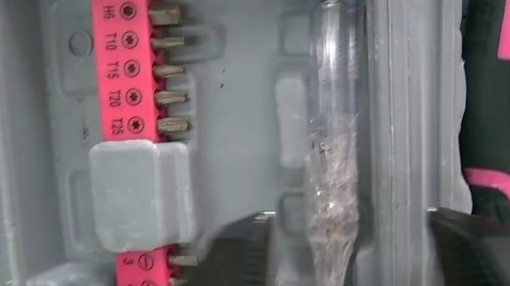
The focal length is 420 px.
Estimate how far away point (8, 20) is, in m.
0.119
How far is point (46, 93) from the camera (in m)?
0.128
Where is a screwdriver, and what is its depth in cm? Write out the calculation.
Location: (335, 0)
Edge pixels: (306, 203), (357, 203)
Size in the image = 357 - 306 = 51 px
Real size ~ 1.4 cm
Depth = focal length * real size / size in the image = 420 * 1.4 / 51 = 11.5 cm
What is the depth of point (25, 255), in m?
0.124
